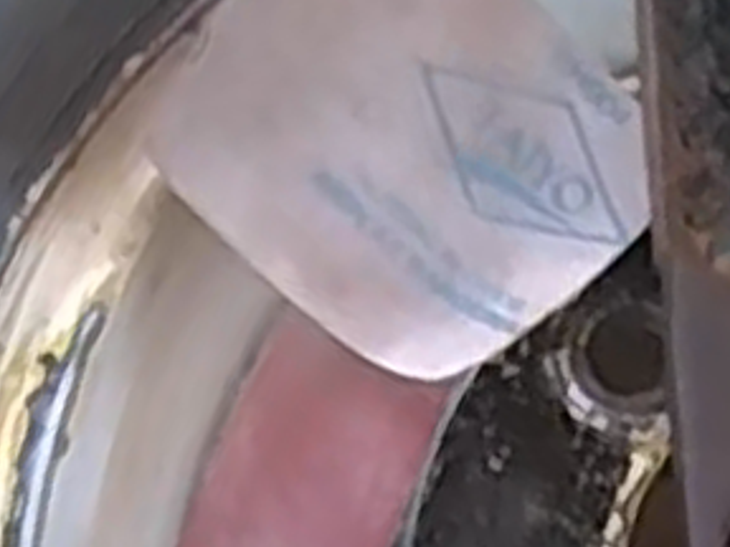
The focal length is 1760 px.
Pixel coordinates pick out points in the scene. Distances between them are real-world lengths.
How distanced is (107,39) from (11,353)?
8.5 cm

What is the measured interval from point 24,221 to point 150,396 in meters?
0.06

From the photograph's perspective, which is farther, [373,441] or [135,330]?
[135,330]

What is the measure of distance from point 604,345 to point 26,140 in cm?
15.7

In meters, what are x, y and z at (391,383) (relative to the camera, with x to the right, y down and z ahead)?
(0.007, 0.027, 0.429)

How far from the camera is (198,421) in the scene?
1.548ft

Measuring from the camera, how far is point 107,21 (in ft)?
1.49

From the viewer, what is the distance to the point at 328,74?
1.438 ft

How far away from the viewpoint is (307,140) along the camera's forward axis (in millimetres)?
441

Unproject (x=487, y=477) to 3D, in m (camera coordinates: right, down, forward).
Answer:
(0.031, 0.051, 0.442)

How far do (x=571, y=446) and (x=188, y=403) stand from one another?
0.339 ft

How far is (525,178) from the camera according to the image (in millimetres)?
453

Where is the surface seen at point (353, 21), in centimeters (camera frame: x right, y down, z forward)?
(-0.3, -6.3, 43.7)

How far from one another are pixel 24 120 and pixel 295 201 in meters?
0.07

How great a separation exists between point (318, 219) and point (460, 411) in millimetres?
61

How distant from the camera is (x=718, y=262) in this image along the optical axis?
43.1 centimetres

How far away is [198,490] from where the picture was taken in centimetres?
46.4

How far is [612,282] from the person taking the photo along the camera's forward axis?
0.46 m

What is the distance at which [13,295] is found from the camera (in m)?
0.44
